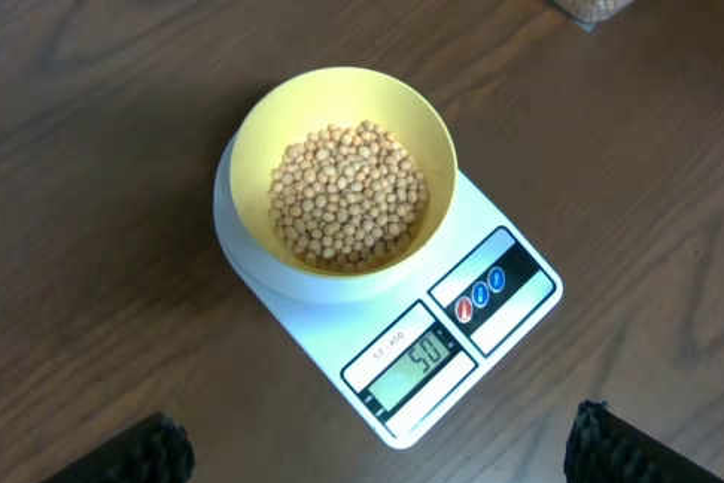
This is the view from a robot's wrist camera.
Q: For alignment with the pale yellow bowl at 340,96, is a left correction of the hand required?
Options: No | Yes
A: Yes
Q: how much further does the gripper need to advance to be level with the white digital scale at 402,342
Options: 176 millimetres | 361 millimetres | 85 millimetres
A: 176 millimetres
Q: For the next grasp on the white digital scale at 402,342, shift left or shift right?
Options: left | right
A: right
Q: How much more must the gripper move forward for its fingers to be level with the pale yellow bowl at 340,96?
Options: 89 millimetres | 141 millimetres | 226 millimetres | 56 millimetres
A: 226 millimetres
Q: How far vertically does the pale yellow bowl at 340,96 sit from the gripper's forward line, in the gripper's own frame?
Options: 39 millimetres down | 39 millimetres up
A: 39 millimetres up
